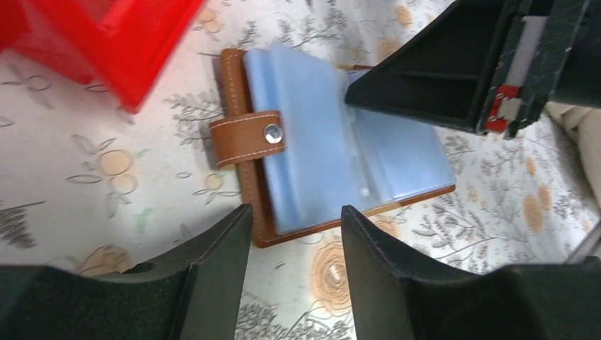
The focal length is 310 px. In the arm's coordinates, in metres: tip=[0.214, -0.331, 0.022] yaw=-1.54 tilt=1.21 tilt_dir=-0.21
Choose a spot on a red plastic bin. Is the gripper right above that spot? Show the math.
Red plastic bin: at (107, 40)
Going straight down, the gripper lands at: (295, 212)
Gap right in the image ≈ -0.087 m
Gap up in the image ≈ 0.043 m
Image right, in the arm's axes = (cos(yaw), sin(yaw)) = (cos(-1.54), sin(-1.54)) = (0.031, -1.000)
Image up, in the arm's axes = (-sin(yaw), cos(yaw)) = (1.000, 0.031)
Move = gap right × image right + gap up × image up = -0.087 × (0.031, -1.000) + 0.043 × (1.000, 0.031) = (0.040, 0.088) m
Target = tip + move = (0.214, -0.331) + (0.040, 0.088) = (0.254, -0.243) m
Length of the move = √(0.040² + 0.088²) = 0.097 m
Lined up (within 0.02 m)? 0.097 ≥ 0.02, so no
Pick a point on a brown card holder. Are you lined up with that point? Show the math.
Brown card holder: at (241, 145)
Going straight down, the gripper lands at: (295, 212)
Gap right in the image ≈ -0.030 m
Gap up in the image ≈ 0.030 m
Image right, in the arm's axes = (cos(yaw), sin(yaw)) = (cos(-1.54), sin(-1.54)) = (0.031, -1.000)
Image up, in the arm's axes = (-sin(yaw), cos(yaw)) = (1.000, 0.031)
Move = gap right × image right + gap up × image up = -0.030 × (0.031, -1.000) + 0.030 × (1.000, 0.031) = (0.029, 0.031) m
Target = tip + move = (0.214, -0.331) + (0.029, 0.031) = (0.243, -0.300) m
Length of the move = √(0.029² + 0.031²) = 0.042 m
Lined up (within 0.02 m)? 0.042 ≥ 0.02, so no
